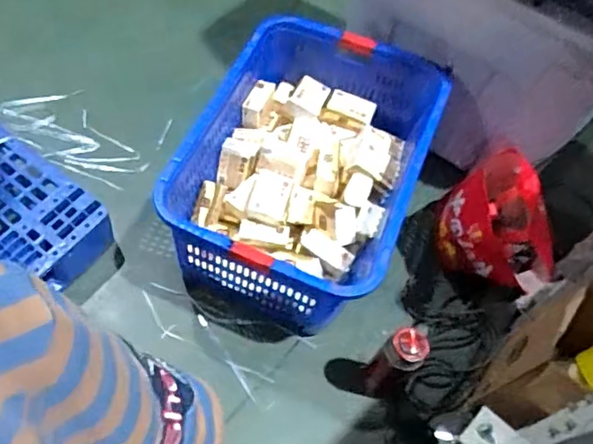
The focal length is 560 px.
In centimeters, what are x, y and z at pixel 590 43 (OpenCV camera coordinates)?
(57.7, -36.2, 125.5)

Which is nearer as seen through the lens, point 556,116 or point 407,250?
point 556,116

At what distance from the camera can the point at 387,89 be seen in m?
1.54

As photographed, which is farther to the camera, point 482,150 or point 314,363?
point 482,150

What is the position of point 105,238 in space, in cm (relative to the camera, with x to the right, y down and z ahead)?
(-51.9, 4.5, 146.4)

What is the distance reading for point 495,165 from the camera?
1.41m

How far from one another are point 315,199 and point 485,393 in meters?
0.58

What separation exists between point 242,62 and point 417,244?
0.69 metres

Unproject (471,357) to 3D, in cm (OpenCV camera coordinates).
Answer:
(40.2, 32.2, 143.8)

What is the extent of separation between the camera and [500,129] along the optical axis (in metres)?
1.49

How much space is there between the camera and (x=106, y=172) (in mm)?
1595

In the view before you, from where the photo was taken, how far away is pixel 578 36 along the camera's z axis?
1.26 meters

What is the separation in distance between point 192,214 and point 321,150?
364 mm

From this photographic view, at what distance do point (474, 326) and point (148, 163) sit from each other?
0.98 m

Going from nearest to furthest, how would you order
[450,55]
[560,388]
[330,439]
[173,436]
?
[173,436], [560,388], [330,439], [450,55]

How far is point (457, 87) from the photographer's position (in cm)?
150.0

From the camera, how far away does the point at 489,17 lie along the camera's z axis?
1.37 meters

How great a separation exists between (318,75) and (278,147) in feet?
0.86

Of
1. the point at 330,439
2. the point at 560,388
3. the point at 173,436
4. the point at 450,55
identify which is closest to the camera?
the point at 173,436

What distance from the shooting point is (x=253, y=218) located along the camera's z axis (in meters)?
1.40

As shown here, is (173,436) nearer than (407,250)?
Yes

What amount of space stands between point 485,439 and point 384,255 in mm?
438

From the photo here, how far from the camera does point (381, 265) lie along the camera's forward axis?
3.756ft
